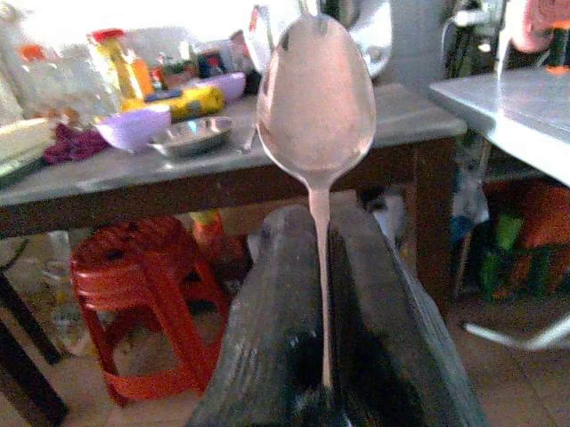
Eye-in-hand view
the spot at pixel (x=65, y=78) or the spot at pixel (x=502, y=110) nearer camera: The spot at pixel (x=502, y=110).
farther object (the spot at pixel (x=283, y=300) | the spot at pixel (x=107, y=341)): The spot at pixel (x=107, y=341).
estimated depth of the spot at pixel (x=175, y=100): 86.6 cm.
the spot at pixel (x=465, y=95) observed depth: 66.2 cm.
